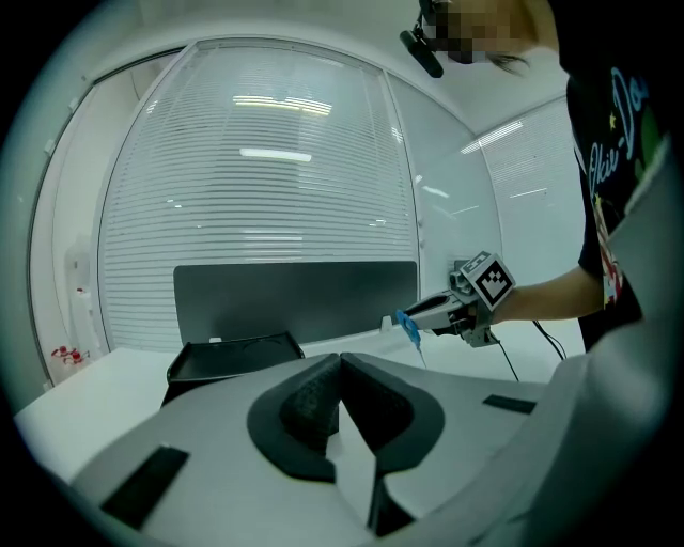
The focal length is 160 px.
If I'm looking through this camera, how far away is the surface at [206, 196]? 37.1 centimetres
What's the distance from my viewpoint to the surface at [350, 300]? 49.6 centimetres
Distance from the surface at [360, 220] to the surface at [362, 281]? 21.8 centimetres
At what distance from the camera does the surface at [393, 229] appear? 61.3 centimetres
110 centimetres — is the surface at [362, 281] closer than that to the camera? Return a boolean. true
